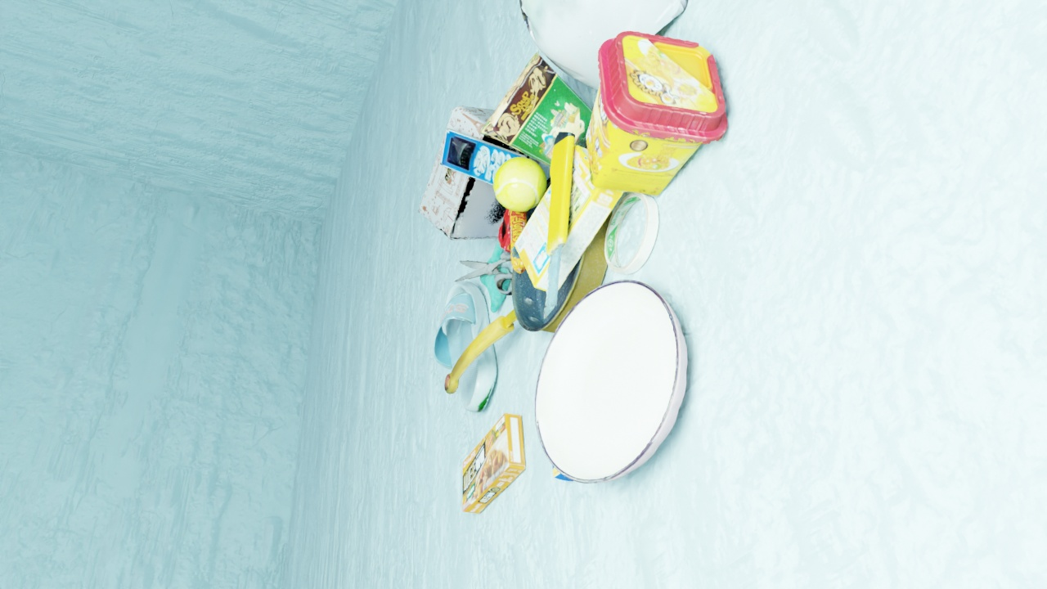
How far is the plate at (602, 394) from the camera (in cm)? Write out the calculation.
Edges: (612, 282), (611, 479)
True span: about 18.4 cm
Span in the image = sqrt((612 - 611)^2 + (479 - 282)^2) = 197 px
Focal length: about 750 px
Depth = focal length * true span / span in the image = 750 * 18.4 / 197 = 70.1 cm
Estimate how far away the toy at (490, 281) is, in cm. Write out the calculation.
Edges: (496, 246), (496, 312)
True span: about 9.8 cm
Span in the image = 312 - 246 = 66 px
Depth = focal length * true span / span in the image = 750 * 9.8 / 66 = 111.4 cm
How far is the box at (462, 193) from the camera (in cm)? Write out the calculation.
Edges: (461, 106), (461, 239)
True span: about 19.9 cm
Span in the image = 239 - 106 = 133 px
Depth = focal length * true span / span in the image = 750 * 19.9 / 133 = 112.2 cm
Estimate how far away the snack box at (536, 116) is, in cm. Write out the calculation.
Edges: (541, 57), (484, 137)
True span: about 12.0 cm
Span in the image = sqrt((541 - 484)^2 + (137 - 57)^2) = 98 px
Depth = focal length * true span / span in the image = 750 * 12.0 / 98 = 91.8 cm
